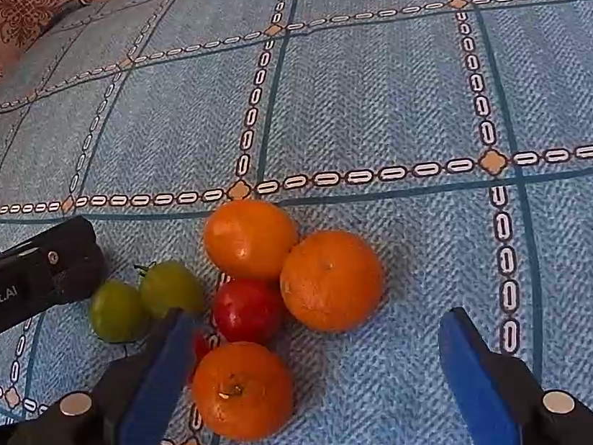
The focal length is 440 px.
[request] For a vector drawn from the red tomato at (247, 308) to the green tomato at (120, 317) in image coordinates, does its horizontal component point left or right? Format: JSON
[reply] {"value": "left"}
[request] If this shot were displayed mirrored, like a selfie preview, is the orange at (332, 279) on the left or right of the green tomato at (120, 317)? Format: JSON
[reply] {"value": "left"}
